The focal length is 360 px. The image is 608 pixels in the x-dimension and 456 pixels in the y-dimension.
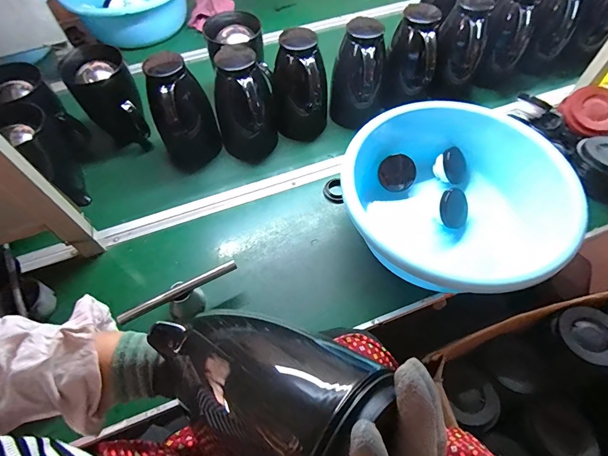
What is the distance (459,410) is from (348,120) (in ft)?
2.09

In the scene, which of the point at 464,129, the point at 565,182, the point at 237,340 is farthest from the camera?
the point at 464,129

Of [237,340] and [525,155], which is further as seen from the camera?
[525,155]

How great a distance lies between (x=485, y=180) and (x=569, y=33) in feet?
1.50

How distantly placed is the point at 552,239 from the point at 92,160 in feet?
3.13

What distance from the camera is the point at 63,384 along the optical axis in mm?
323

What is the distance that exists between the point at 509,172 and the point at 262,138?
51.6cm

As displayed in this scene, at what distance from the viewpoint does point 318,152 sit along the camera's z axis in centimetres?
81.1

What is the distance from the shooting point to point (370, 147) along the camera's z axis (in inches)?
27.12

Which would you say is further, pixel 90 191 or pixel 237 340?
pixel 90 191

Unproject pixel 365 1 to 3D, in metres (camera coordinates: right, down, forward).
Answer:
(0.213, -0.781, 1.226)

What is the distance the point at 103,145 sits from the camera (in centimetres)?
79.3

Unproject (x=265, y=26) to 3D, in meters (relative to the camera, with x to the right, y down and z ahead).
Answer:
(-0.117, -0.617, 1.088)

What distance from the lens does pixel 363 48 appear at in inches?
27.62

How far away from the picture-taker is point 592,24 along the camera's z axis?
888mm

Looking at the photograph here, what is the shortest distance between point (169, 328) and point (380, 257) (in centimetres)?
39.8

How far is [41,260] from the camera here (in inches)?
25.92

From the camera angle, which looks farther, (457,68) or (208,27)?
(457,68)

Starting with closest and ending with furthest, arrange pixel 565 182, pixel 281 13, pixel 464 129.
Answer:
pixel 565 182 → pixel 464 129 → pixel 281 13

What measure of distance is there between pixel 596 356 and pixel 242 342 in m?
0.65

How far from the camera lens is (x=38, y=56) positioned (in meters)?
0.81

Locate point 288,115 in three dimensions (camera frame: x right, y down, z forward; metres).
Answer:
(-0.036, -0.252, 0.796)

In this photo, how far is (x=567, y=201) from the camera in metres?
0.64
